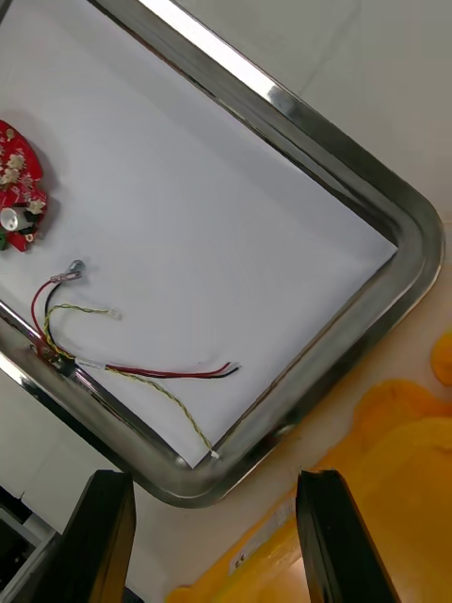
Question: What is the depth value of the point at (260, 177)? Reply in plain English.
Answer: Around 23.6 cm.

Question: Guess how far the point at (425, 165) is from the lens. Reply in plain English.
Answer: Somewhere near 22.0 cm.

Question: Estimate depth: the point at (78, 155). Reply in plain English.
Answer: Approximately 25.5 cm.

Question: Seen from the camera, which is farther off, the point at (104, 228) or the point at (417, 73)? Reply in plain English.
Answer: I'd go with the point at (104, 228).

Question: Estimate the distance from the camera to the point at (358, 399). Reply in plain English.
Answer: The point at (358, 399) sits about 25.4 cm away.

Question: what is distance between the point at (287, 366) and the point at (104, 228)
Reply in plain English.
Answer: 16.0 cm

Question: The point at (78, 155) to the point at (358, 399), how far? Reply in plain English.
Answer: The distance is about 25.5 cm.

